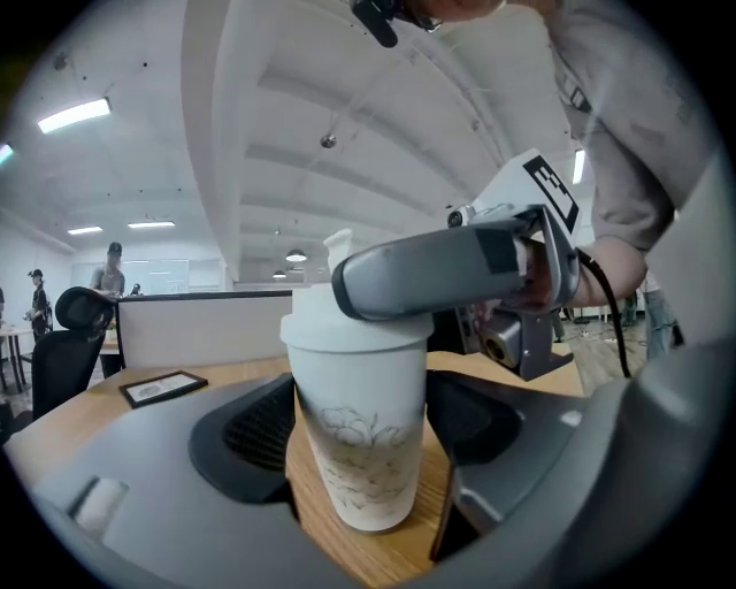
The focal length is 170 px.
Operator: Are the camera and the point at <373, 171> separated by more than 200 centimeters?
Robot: yes
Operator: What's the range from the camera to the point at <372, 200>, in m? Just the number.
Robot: 4.557
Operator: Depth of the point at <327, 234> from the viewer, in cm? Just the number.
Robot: 607.5
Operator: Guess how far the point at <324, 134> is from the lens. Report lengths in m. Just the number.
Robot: 2.304
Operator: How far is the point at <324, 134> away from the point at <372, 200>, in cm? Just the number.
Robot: 242.2
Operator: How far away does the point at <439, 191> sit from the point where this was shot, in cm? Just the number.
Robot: 420.1
